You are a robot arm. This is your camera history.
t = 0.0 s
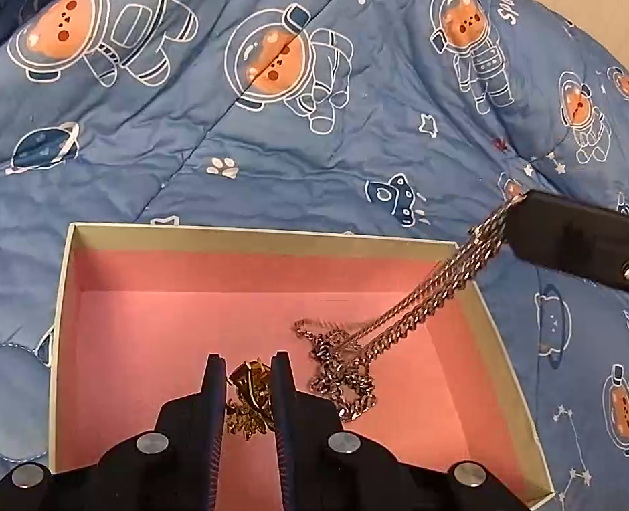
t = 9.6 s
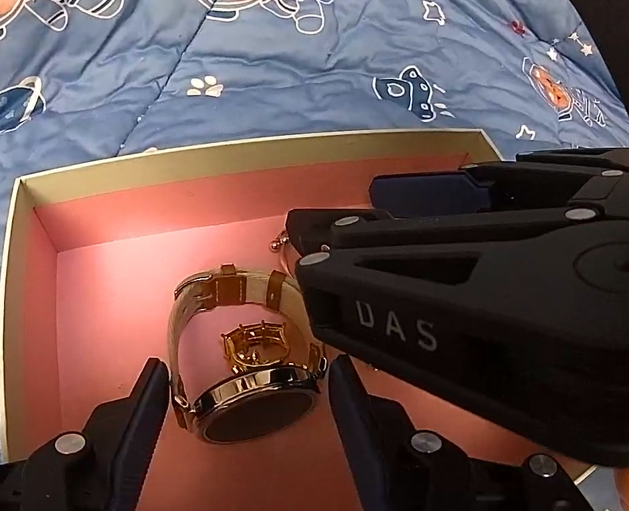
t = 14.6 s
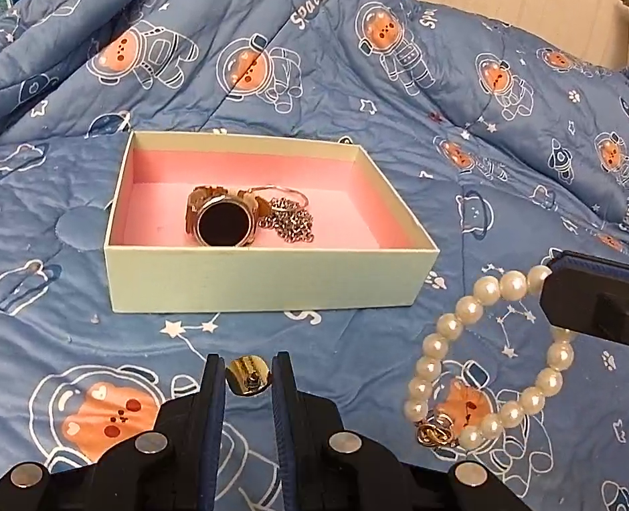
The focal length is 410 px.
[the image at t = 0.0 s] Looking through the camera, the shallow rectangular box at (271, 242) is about 7 in away.
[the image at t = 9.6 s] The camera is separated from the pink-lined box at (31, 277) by 5 in.
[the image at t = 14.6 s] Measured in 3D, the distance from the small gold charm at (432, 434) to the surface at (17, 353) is 9 in.
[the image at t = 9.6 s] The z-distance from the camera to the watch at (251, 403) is 4 in.
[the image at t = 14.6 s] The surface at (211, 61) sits 16 in from the camera.
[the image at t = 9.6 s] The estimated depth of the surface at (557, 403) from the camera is 2 in.
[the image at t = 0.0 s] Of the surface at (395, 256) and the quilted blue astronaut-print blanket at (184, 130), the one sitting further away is the quilted blue astronaut-print blanket at (184, 130).
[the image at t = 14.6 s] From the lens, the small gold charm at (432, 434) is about 8 in away.
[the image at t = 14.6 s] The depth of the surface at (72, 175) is 12 in.
